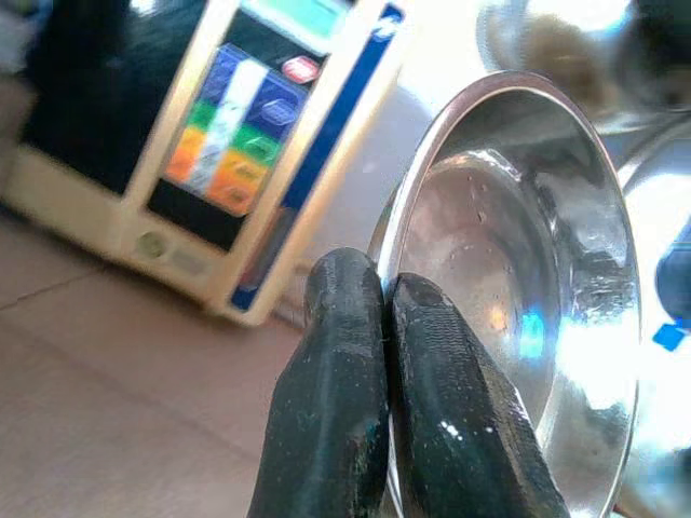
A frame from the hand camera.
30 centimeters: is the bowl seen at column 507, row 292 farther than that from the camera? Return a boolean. false
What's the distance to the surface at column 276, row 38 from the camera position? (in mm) 296 millimeters
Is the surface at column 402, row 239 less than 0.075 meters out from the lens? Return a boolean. false
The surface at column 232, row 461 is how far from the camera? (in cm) 24 centimeters
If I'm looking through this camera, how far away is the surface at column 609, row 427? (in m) 0.19 meters
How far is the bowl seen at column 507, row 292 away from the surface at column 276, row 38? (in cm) 23 centimeters
